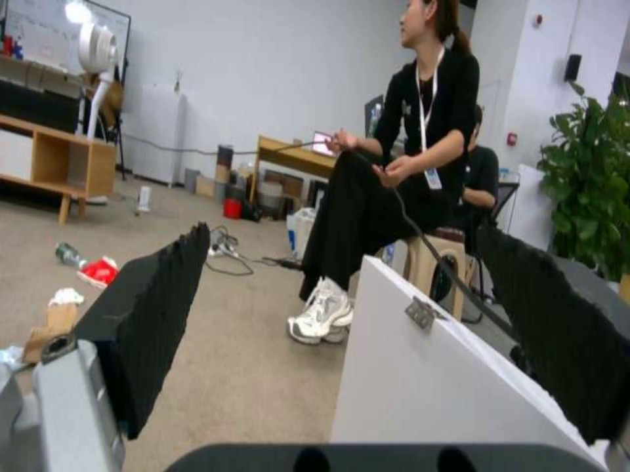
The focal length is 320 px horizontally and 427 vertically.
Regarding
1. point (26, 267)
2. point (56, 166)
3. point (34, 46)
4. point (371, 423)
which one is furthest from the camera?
point (34, 46)

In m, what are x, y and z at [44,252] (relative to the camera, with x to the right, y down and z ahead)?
(-1.228, 0.051, 1.434)

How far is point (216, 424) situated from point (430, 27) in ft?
4.22

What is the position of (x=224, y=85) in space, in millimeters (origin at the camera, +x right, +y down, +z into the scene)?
(-1393, -1725, 4838)

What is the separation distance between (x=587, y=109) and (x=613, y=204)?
78.0 centimetres

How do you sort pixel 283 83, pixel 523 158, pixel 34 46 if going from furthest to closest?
1. pixel 283 83
2. pixel 523 158
3. pixel 34 46

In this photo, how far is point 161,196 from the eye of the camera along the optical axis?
3.71 meters

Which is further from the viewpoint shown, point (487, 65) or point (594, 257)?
point (487, 65)

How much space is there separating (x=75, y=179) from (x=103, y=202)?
1.626 feet

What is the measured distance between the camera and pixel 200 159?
4.82 m

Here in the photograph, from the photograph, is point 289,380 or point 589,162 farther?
point 589,162

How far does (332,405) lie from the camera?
973 millimetres

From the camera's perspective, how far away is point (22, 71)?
2.78 m

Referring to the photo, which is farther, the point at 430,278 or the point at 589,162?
the point at 589,162

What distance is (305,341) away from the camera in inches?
47.79

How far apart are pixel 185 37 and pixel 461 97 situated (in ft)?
15.21

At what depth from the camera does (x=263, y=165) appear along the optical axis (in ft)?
15.98

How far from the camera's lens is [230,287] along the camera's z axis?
1.65m

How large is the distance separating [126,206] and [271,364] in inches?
89.78

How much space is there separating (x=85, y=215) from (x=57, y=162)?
306mm

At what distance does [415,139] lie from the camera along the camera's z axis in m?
1.34

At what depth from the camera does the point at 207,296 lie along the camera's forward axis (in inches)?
57.76

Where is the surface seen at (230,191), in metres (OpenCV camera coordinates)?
(-0.978, -0.389, 3.666)
